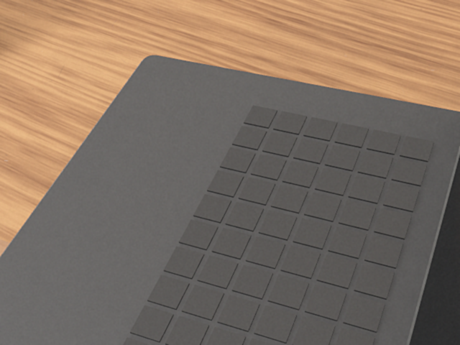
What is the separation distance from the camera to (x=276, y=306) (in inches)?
14.05

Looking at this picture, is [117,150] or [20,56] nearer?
[117,150]

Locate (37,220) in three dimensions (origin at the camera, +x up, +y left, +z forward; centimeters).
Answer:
(-2.7, 10.8, 40.9)

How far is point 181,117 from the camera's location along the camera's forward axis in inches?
17.91

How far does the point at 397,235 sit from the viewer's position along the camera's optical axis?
0.378 metres

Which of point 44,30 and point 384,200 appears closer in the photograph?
point 384,200

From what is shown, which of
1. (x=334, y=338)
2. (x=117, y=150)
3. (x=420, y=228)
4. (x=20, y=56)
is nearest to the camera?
(x=334, y=338)

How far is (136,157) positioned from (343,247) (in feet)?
0.448

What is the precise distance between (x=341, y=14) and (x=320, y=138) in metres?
0.143

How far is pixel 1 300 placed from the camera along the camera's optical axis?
0.375 metres

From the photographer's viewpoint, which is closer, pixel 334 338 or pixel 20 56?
pixel 334 338

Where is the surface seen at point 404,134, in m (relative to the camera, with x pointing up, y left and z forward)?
(0.022, -0.102, 0.427)

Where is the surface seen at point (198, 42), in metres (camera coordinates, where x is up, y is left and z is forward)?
(0.093, 0.022, 0.527)

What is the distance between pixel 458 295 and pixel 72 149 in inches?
10.81

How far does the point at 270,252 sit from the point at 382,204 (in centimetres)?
6.7

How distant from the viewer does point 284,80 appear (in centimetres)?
46.9

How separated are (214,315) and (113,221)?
8.5cm

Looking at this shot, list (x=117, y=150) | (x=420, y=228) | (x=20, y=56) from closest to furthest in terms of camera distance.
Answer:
(x=420, y=228), (x=117, y=150), (x=20, y=56)

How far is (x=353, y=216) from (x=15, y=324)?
0.181 meters

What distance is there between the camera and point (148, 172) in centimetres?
42.6

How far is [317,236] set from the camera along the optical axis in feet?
1.252

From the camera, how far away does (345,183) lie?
405 millimetres

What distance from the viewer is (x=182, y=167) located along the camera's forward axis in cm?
42.6
